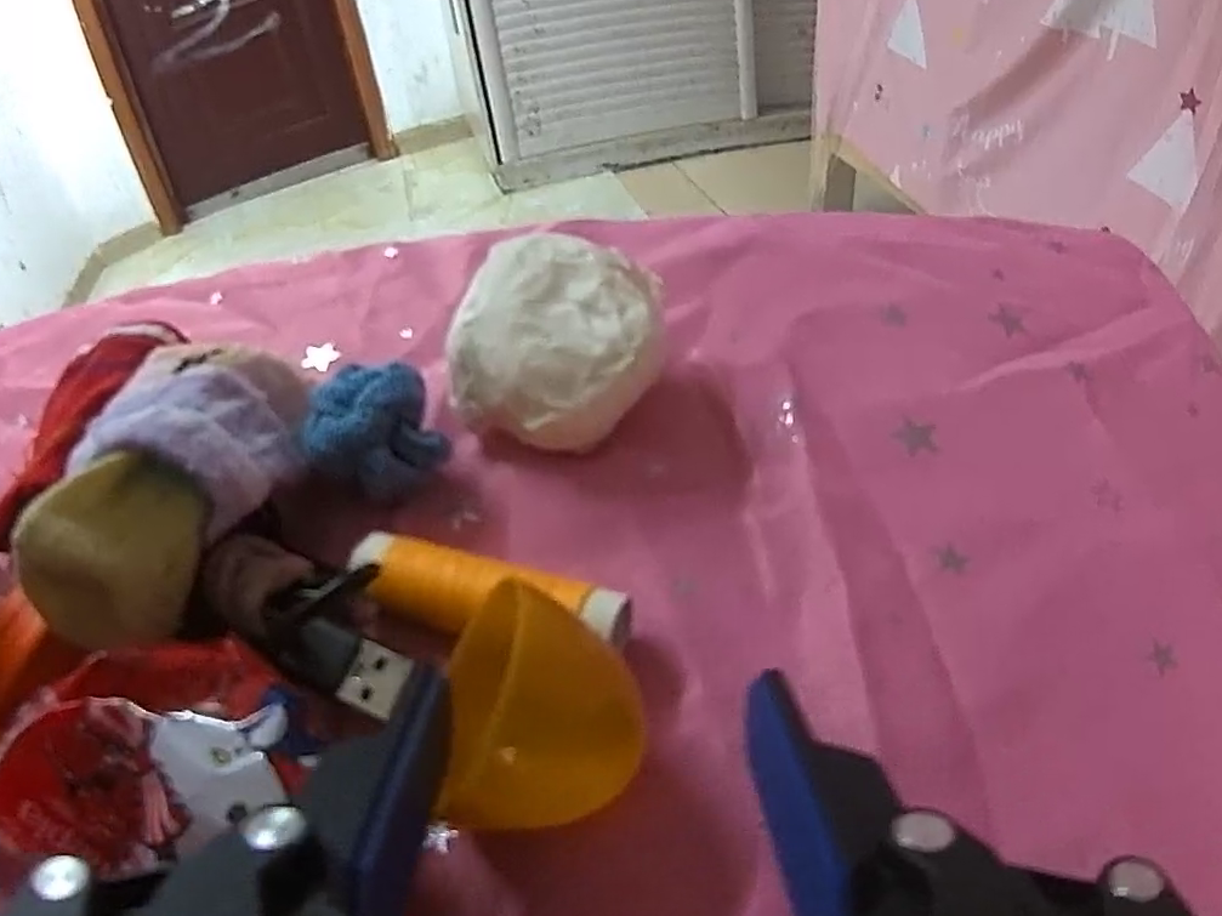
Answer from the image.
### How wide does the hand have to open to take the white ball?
Side to side, the width of the white ball is about 2.0 inches.

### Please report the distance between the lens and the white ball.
The white ball lies at roughly 6.6 inches from the camera.

